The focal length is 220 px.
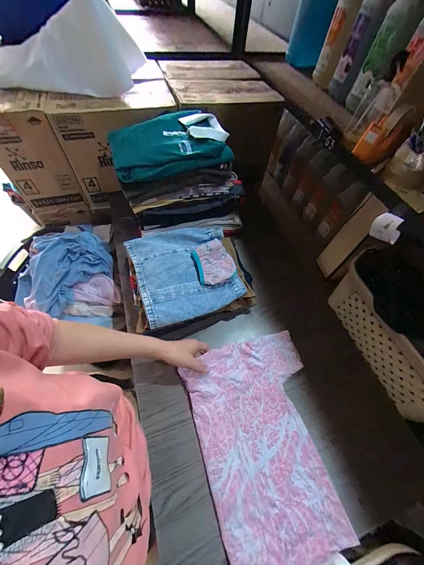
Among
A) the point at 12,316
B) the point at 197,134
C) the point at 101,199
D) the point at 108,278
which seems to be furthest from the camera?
the point at 101,199

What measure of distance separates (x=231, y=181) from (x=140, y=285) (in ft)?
1.381

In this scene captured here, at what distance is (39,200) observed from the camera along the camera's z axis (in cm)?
87.1

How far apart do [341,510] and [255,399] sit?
24.6cm

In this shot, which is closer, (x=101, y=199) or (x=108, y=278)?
(x=108, y=278)

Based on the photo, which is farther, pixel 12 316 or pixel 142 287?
pixel 142 287

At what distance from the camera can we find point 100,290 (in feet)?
2.586

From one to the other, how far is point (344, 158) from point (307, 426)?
100.8 centimetres

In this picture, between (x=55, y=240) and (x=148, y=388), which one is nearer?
(x=148, y=388)

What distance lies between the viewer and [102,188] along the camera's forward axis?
0.882m

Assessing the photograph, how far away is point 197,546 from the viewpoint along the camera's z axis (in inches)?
16.08

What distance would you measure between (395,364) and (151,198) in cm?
88.0

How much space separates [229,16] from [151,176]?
203.4 cm

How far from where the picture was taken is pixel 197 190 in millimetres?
681

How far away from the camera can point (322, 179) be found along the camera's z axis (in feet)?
3.406

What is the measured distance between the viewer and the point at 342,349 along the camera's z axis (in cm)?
65.0

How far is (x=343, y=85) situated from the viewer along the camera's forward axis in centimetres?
86.8

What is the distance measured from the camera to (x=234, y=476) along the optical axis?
455 millimetres

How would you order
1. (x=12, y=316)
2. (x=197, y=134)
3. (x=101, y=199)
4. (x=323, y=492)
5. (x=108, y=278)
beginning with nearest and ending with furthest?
(x=12, y=316) < (x=323, y=492) < (x=197, y=134) < (x=108, y=278) < (x=101, y=199)

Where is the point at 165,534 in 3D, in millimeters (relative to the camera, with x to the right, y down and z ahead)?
(-84, 458, 408)

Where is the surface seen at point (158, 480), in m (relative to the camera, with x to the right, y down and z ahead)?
(-0.108, 0.397, 0.451)

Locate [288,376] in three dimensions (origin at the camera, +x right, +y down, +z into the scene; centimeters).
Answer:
(19.3, 23.7, 56.9)

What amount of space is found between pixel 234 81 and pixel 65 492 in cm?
128.1
